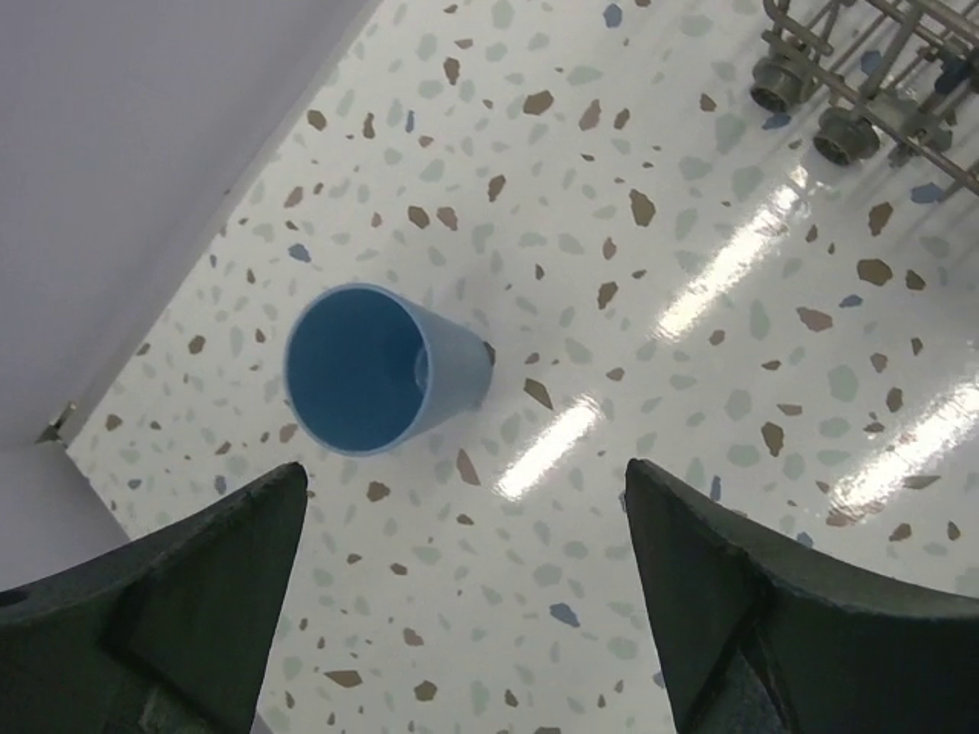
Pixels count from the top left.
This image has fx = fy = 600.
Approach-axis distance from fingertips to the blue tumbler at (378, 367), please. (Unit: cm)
Depth-wise, along the approach, the blue tumbler at (378, 367) lies in front of the fingers by 17.6 cm.
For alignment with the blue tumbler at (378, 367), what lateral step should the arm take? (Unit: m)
Centering the tool tip on the blue tumbler at (378, 367) calls for a sideways translation of 0.068 m left.
